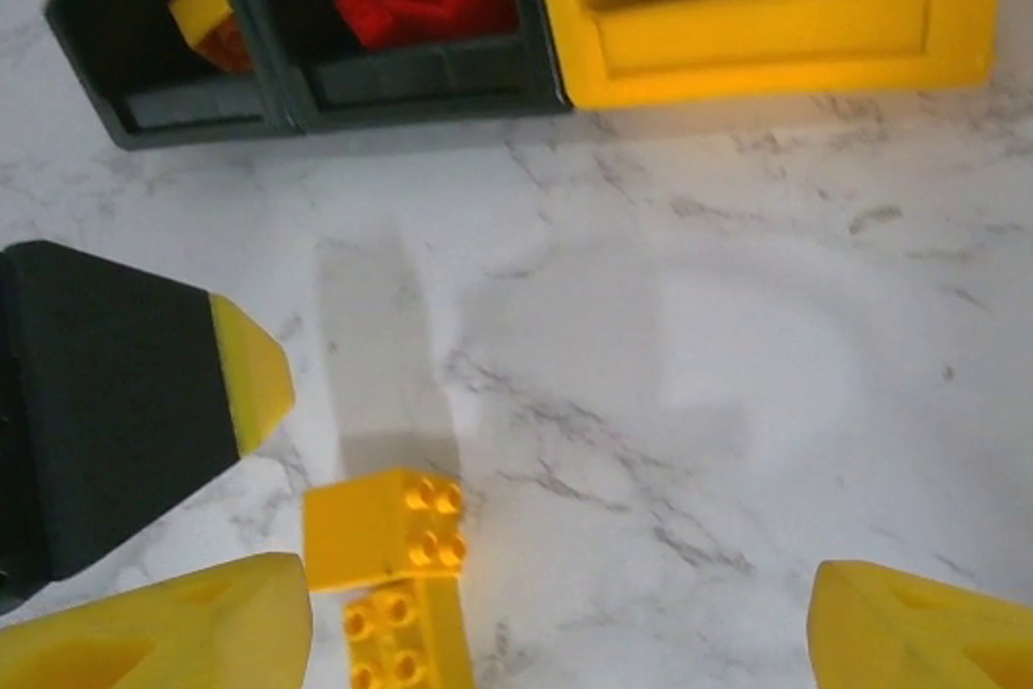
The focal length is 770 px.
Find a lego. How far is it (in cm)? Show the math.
Pixel: (384, 527)
Edges: (304, 537), (461, 518)
Size in pixels = sqrt((461 - 304)^2 + (537 - 518)^2) = 158 px
True size: about 4.9 cm
Distance = focal length * true size / size in pixels = 770 * 4.9 / 158 = 23.9 cm
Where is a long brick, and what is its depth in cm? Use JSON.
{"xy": [409, 672], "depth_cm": 22.2}
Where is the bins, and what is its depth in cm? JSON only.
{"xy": [771, 51], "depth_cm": 21.4}
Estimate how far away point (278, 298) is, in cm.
32.5
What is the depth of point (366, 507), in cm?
23.4
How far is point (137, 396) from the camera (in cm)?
14.5
